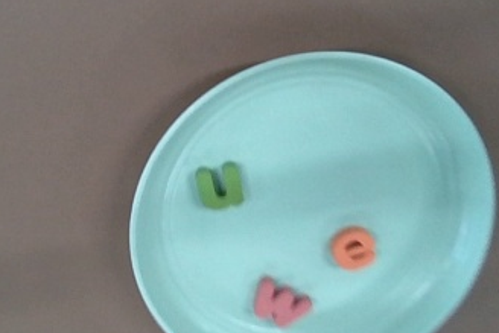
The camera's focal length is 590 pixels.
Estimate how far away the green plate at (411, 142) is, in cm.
31.2
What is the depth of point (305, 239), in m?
0.340
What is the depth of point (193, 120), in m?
0.296
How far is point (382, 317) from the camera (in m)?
0.357
